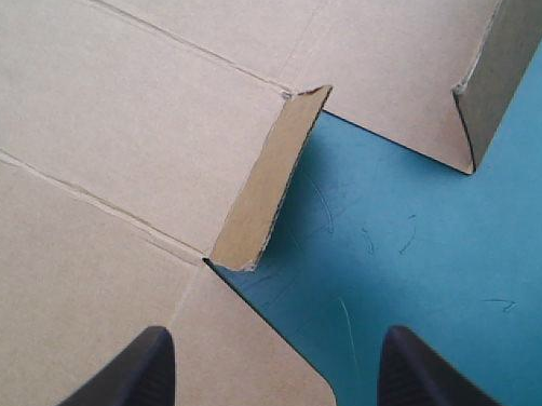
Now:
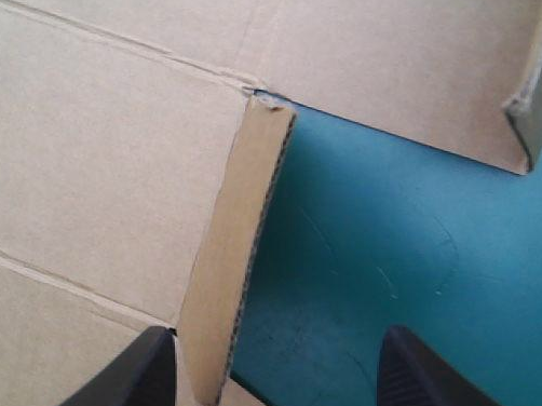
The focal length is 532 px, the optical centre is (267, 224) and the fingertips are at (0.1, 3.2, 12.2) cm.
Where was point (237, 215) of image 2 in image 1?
[272, 170]
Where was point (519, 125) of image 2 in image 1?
[465, 106]
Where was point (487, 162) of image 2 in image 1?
[446, 162]
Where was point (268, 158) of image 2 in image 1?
[303, 127]
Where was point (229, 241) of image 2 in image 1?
[265, 186]
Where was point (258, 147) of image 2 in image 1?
[294, 122]
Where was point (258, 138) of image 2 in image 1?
[295, 116]
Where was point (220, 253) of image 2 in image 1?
[257, 194]
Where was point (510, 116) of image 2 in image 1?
[455, 95]
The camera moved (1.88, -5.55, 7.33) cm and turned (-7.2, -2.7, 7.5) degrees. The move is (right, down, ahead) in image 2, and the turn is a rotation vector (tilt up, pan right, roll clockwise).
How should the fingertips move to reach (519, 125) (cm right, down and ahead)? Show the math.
In image 1: (465, 106)
Lens distortion: small
With the camera's turn undone = (465, 106) rotated by (7.2, 2.7, -7.5) degrees = (480, 2)
Parallax in y = 2 − 125 = -123 px
Pixels from centre = 2 − 224 = -222 px
Depth = (focal length × move down − pixels from centre × move ahead) / parallax = (532 × (-5.55) − (-222) × 7.33) / (-123) = (-2952.6 − (-1627.26)) / (-123) = -1325.34 / (-123) = 10.8 cm
Right of the camera = (x − centre x) × depth / focal length = (519 − 267) × 10.8 / 532 = 5.1 cm
Down from the camera = (y − centre y) × depth / focal length = (125 − 224) × 10.8 / 532 = -2.0 cm
From the fingertips = (right, down, depth) − fingertips = (5.1, -2.0, 10.8) − (0.1, 3.2, 12.2) = (5.0, -5.2, -1.4) cm
If I closed now, would that point be between the fingertips? no
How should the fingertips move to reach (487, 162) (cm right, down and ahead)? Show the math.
In image 1: (446, 162)
Lens distortion: small
With the camera's turn undone = (446, 162) rotated by (7.2, 2.7, -7.5) degrees = (465, 66)
Parallax in y = 66 − 162 = -96 px
Pixels from centre = 66 − 224 = -158 px
Depth = (focal length × move down − pixels from centre × move ahead) / parallax = (532 × (-5.55) − (-158) × 7.33) / (-96) = (-2952.6 − (-1158.14)) / (-96) = -1794.46 / (-96) = 18.7 cm
Right of the camera = (x − centre x) × depth / focal length = (487 − 267) × 18.7 / 532 = 7.7 cm
Down from the camera = (y − centre y) × depth / focal length = (162 − 224) × 18.7 / 532 = -2.2 cm
From the fingertips = (right, down, depth) − fingertips = (7.7, -2.2, 18.7) − (0.1, 3.2, 12.2) = (7.6, -5.4, 6.5) cm
If I closed now, would that point be between the fingertips? no
